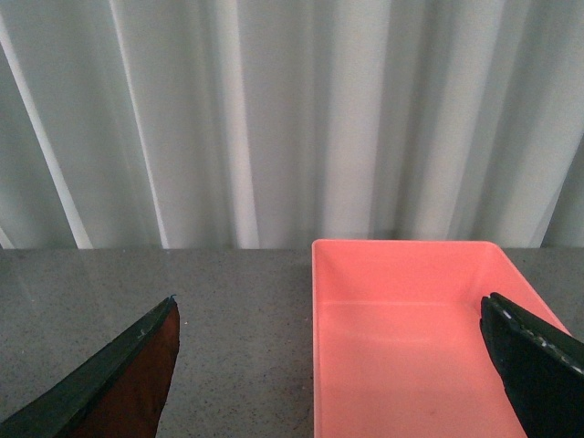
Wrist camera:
[request] What is the distance between the camera and the point at 104,207? In centimetres, please. Answer in a sentence.
[reply] The point at 104,207 has a depth from the camera of 65.5 cm.
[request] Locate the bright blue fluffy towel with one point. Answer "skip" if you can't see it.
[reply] skip
[request] Give a pixel on the bin, and its distance along the optical axis in centimetres. Answer "skip" if you can't see it.
[reply] 411,338, 47.4 cm
